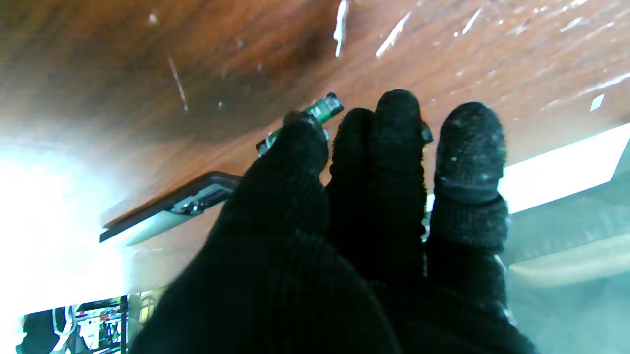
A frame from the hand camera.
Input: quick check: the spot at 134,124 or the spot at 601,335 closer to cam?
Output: the spot at 134,124
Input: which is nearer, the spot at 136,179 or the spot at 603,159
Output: the spot at 136,179
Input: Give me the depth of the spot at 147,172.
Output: 159 mm
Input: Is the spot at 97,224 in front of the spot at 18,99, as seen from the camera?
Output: no
